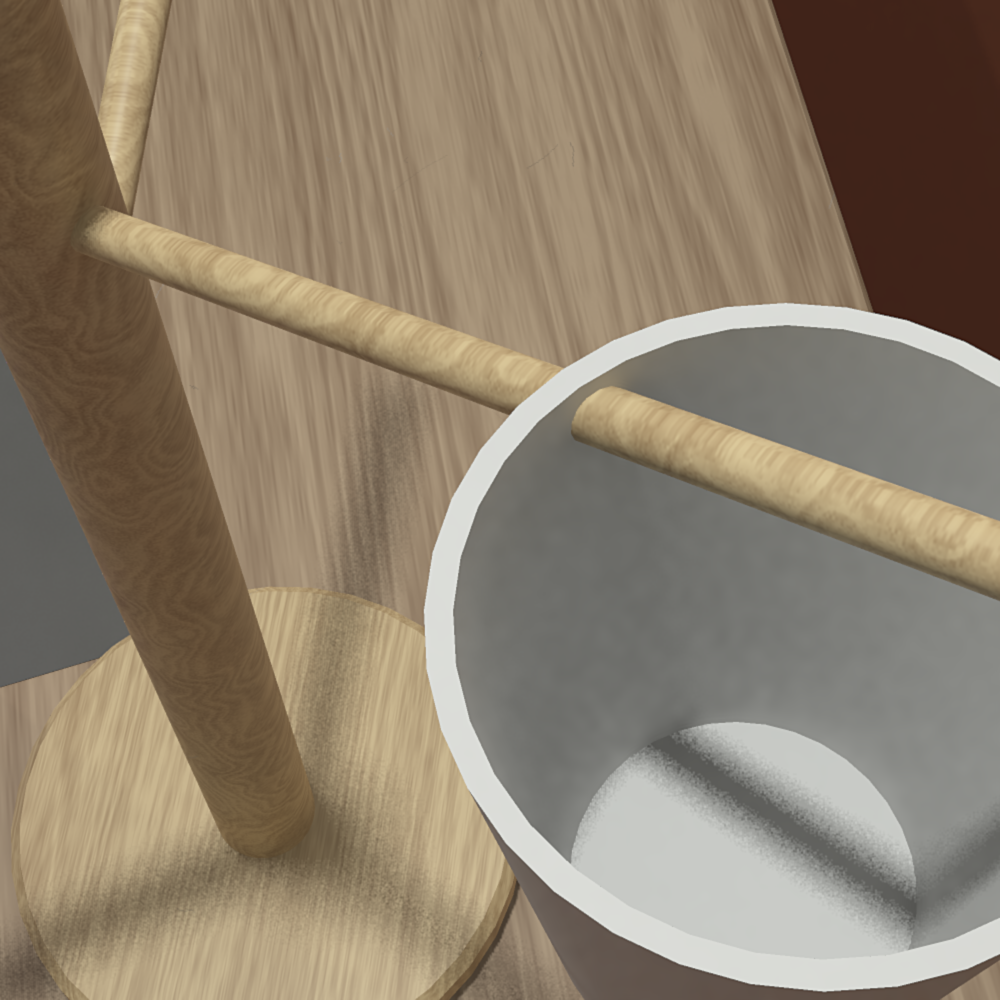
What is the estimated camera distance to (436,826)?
496 millimetres

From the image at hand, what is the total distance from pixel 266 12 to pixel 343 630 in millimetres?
243

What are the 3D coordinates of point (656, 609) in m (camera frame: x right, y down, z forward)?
(0.021, 0.015, 0.257)

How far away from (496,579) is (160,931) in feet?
0.97

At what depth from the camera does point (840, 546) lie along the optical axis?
0.809ft

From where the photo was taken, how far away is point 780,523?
246mm

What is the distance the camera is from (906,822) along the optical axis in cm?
27.4

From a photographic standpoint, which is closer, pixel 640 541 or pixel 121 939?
pixel 640 541

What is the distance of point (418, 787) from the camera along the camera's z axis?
1.644 feet

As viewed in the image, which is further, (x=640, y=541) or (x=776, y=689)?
(x=776, y=689)

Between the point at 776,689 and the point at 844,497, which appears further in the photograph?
the point at 776,689

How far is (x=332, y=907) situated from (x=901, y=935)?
24.3 centimetres

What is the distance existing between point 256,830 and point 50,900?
0.06m

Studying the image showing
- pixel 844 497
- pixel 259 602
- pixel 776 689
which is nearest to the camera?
pixel 844 497

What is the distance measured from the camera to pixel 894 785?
0.898ft

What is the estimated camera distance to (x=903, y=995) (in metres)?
0.19

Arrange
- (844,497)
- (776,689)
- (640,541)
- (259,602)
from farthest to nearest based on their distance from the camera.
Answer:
(259,602), (776,689), (640,541), (844,497)

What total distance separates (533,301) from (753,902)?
344 mm

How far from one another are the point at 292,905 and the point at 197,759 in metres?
0.07

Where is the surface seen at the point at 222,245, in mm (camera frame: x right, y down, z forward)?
(-87, -80, 608)

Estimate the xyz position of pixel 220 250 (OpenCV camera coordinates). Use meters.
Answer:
(-0.037, -0.033, 0.257)

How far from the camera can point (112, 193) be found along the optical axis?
279 millimetres

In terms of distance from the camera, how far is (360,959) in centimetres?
47.9
